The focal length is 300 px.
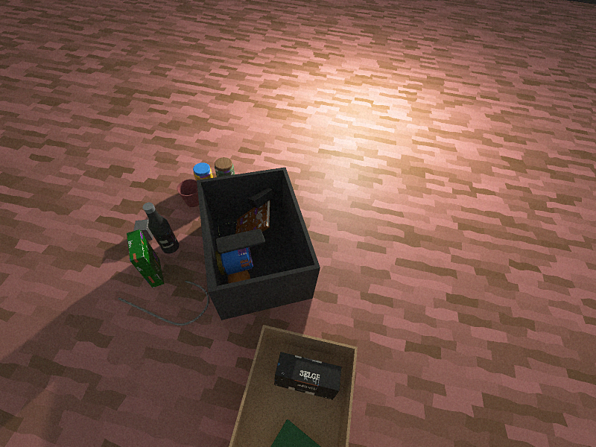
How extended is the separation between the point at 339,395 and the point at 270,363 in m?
0.212

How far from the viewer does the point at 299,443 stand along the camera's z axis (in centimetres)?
73.8

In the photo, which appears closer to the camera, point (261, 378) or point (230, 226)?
point (261, 378)

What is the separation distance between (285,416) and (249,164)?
0.975m

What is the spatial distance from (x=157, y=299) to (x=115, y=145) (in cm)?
82.4

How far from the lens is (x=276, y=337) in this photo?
0.871 meters

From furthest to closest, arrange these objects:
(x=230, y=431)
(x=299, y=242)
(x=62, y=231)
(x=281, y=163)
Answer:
(x=281, y=163)
(x=62, y=231)
(x=299, y=242)
(x=230, y=431)

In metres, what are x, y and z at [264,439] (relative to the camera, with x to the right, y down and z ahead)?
(-0.085, 0.553, 0.763)

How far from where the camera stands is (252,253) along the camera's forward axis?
107.7 cm

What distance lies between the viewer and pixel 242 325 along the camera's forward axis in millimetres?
931

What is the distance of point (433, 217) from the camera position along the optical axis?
122.4cm

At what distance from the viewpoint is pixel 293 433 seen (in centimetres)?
75.0

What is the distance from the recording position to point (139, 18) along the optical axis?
2.164m

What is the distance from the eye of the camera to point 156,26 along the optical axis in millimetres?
2102

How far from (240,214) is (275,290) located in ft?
1.343

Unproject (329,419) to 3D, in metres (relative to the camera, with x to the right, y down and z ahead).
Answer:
(0.084, 0.523, 0.796)

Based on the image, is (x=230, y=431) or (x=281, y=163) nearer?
(x=230, y=431)
